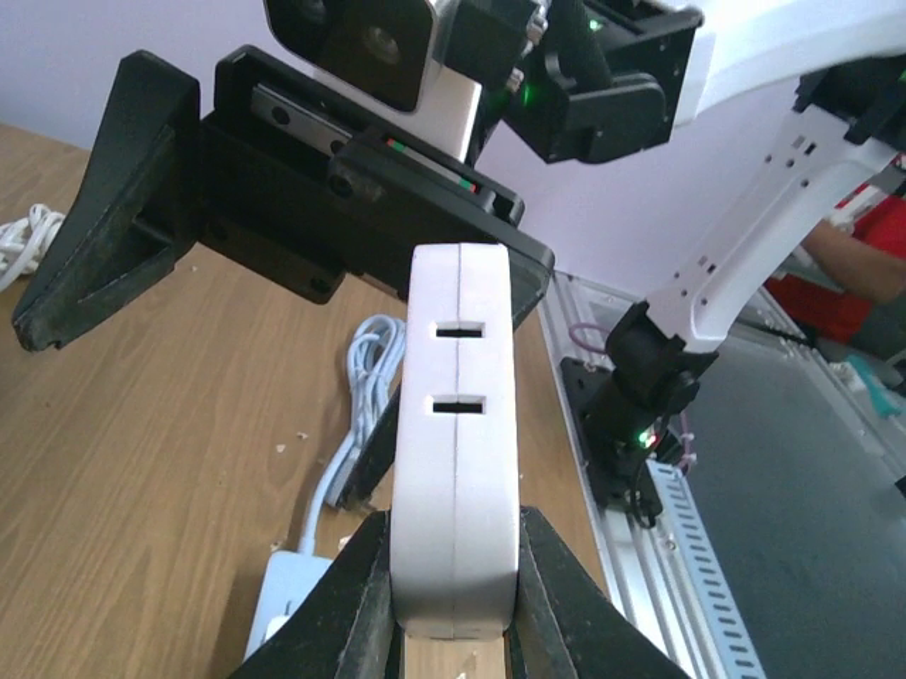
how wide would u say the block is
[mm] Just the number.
16

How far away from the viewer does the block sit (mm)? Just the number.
74

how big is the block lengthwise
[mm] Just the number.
60

